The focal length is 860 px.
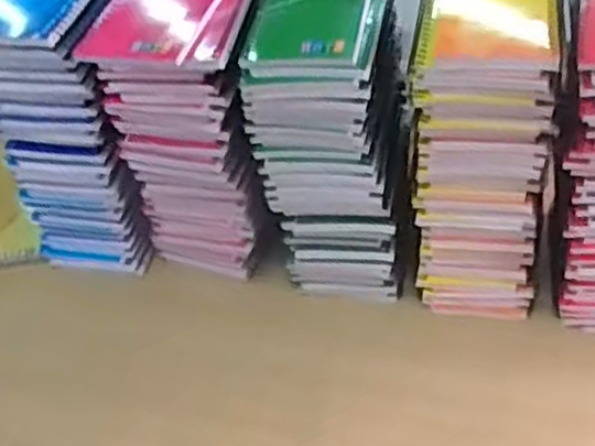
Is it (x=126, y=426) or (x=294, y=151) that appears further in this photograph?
(x=126, y=426)

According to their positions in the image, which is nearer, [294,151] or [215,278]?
[294,151]

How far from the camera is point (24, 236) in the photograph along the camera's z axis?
35.83 inches

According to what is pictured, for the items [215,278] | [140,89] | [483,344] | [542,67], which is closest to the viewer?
[542,67]

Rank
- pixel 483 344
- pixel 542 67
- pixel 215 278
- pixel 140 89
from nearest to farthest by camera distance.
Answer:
pixel 542 67 < pixel 140 89 < pixel 483 344 < pixel 215 278

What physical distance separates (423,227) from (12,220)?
453 mm

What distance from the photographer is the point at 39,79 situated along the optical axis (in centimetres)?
67.8

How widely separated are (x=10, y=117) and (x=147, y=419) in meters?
0.274

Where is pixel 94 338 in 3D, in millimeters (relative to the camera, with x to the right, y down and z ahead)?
(-176, 100, 758)

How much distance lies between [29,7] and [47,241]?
24.6 cm

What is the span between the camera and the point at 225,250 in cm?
76.5

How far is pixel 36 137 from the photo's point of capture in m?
0.718

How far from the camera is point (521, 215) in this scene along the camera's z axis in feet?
2.119

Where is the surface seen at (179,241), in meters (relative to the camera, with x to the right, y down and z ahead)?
(-0.106, 0.017, 0.777)

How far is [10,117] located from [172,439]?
298 millimetres

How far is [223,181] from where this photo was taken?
2.257 feet

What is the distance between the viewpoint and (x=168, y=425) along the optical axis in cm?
73.7

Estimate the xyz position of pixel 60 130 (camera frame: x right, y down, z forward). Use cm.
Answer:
(-19.2, -7.5, 70.6)

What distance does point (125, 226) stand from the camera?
0.784 metres

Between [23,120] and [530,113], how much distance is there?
40.5cm

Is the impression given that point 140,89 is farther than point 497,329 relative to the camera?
No

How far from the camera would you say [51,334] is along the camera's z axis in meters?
0.761

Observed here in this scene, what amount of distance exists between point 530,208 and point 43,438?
1.408 ft
